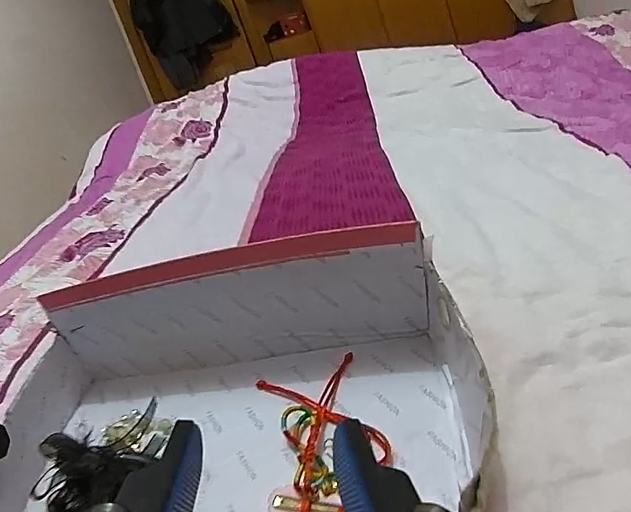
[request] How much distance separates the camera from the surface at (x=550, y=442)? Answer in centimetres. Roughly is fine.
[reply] 18
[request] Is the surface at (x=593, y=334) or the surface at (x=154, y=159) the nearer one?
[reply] surface at (x=593, y=334)
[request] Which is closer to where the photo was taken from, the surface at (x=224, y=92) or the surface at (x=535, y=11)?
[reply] surface at (x=224, y=92)
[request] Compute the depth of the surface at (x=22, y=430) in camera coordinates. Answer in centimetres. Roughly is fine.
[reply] 23
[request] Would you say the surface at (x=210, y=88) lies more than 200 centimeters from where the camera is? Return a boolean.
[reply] false
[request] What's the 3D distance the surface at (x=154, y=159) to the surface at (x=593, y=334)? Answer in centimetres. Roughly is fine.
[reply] 101
